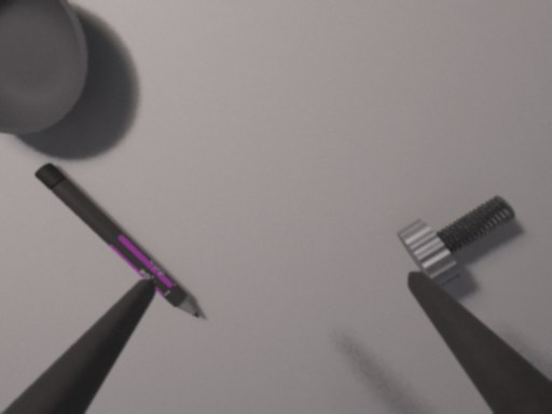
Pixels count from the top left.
In the hand cam, gripper up or down to aim squarely at the bowl at [39, 64]?
Up.

how far to the spot at [533, 3] from gripper tips in each direction
A rough figure will do.
Right by 13 cm, up by 11 cm, forward by 11 cm.

Before grasping the marker at [113, 236], should you move the gripper right? Write 1 for yes and 0 for no.
0

